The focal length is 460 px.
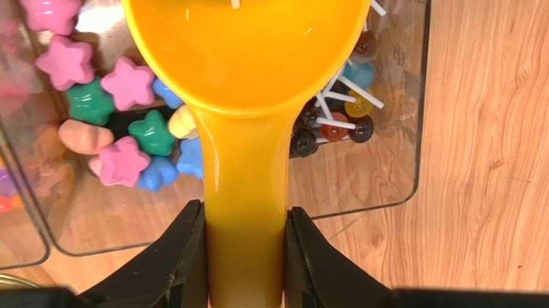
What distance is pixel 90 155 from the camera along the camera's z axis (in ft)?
0.738

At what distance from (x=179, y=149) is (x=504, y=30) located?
6.84 inches

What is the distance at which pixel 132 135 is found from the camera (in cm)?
21.6

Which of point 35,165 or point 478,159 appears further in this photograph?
point 478,159

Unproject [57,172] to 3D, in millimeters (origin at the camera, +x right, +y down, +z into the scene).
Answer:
(-101, 8, 207)

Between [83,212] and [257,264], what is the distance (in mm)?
171

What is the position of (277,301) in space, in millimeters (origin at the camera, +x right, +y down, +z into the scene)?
(1, 39, 119)

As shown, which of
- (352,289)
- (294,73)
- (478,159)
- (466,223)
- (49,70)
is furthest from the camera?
(466,223)

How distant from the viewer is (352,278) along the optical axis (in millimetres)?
87

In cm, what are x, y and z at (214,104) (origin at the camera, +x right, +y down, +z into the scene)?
(-1.3, -1.1, 10.1)

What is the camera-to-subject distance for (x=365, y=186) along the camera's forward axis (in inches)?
10.67

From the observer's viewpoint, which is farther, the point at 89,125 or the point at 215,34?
the point at 89,125

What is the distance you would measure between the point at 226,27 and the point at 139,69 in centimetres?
10.9

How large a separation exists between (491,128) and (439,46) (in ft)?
0.209

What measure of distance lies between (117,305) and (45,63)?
158 mm

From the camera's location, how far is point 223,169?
0.110m

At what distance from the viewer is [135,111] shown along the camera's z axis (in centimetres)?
21.7

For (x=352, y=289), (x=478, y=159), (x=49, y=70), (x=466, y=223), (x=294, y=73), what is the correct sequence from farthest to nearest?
(x=466, y=223), (x=478, y=159), (x=49, y=70), (x=294, y=73), (x=352, y=289)

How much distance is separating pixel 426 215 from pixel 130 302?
24.9 centimetres

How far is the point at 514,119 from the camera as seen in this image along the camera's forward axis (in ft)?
0.862

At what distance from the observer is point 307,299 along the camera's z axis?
0.077m

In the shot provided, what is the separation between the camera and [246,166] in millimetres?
110

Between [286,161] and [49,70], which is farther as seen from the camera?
[49,70]
